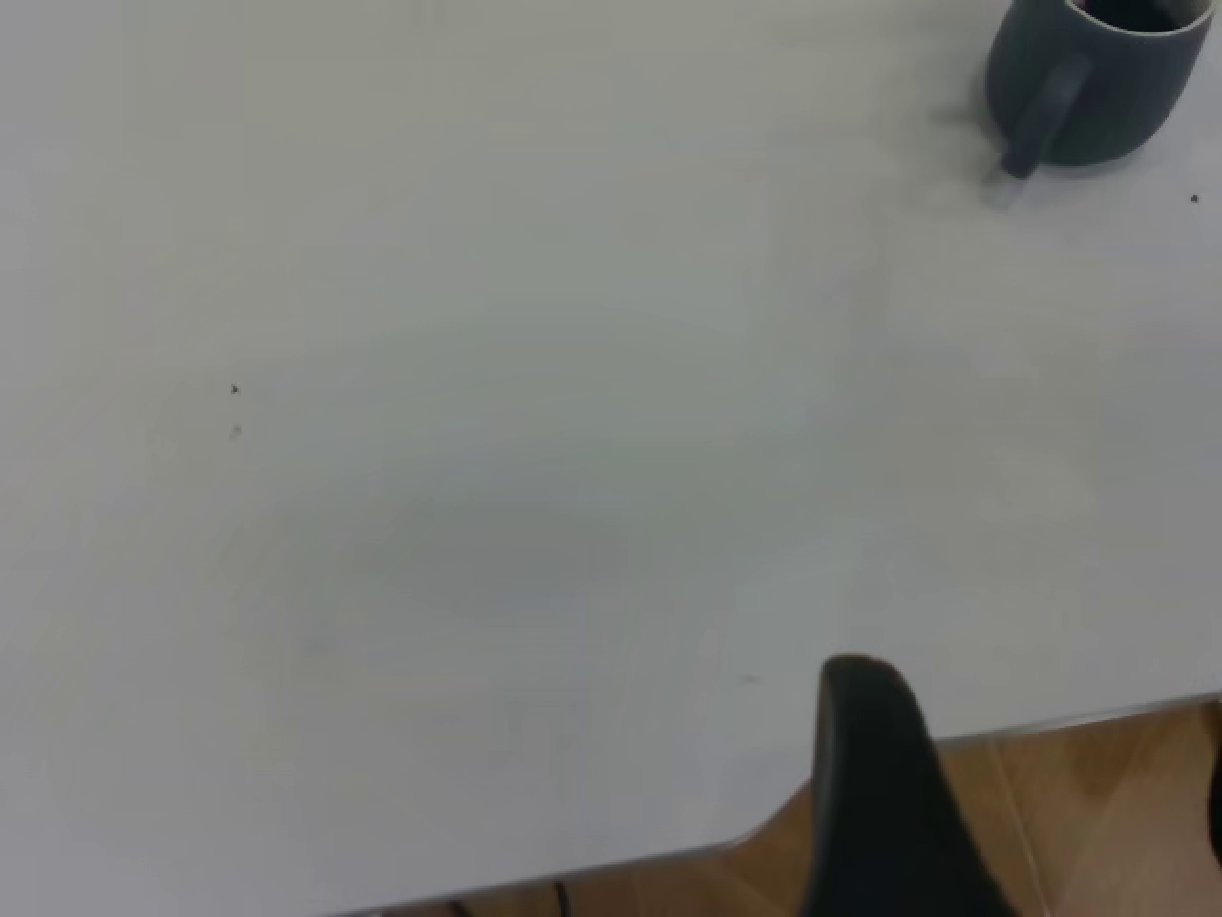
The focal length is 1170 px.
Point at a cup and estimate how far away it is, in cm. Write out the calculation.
Pixel: (1083, 81)
Endpoints: (986, 89), (1182, 89)
Span in pixels = 1182 - 986 = 196 px
Actual span ≈ 9.2 cm
Depth = focal length × actual span / span in pixels = 1170 × 9.2 / 196 = 54.9 cm
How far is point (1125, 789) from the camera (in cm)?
139.7
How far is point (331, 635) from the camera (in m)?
0.493
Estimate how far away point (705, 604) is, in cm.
50.1
